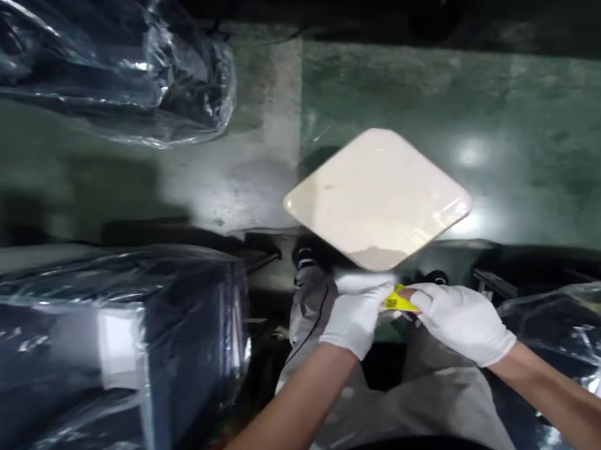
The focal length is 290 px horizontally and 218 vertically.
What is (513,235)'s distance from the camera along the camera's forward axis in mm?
956

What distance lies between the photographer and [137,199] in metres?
1.342

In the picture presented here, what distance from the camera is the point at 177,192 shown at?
1.284 meters

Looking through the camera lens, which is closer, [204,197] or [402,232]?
[402,232]

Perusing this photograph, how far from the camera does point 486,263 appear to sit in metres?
1.006

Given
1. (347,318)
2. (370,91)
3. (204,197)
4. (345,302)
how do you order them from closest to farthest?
(347,318) < (345,302) < (370,91) < (204,197)

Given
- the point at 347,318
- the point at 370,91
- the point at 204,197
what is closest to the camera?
the point at 347,318

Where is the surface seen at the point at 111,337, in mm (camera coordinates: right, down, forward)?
(-524, 435, 975)

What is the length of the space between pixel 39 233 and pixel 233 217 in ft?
2.753

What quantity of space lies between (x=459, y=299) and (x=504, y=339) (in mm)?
80

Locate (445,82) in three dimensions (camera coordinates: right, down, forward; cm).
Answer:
(49.8, -65.7, 93.6)

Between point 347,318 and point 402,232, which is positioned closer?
point 347,318

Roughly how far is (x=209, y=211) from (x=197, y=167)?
217 mm

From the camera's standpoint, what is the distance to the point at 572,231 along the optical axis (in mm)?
890

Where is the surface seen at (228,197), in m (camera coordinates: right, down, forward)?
(-0.260, -0.135, 1.231)

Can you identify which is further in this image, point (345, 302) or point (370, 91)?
point (370, 91)

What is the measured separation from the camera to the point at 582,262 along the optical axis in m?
0.897

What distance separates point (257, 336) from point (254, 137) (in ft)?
3.216

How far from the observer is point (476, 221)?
992 millimetres

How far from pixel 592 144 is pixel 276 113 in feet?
3.737

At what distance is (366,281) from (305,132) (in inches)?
32.97

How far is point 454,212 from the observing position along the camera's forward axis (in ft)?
1.685

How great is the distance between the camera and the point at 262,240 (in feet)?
4.058
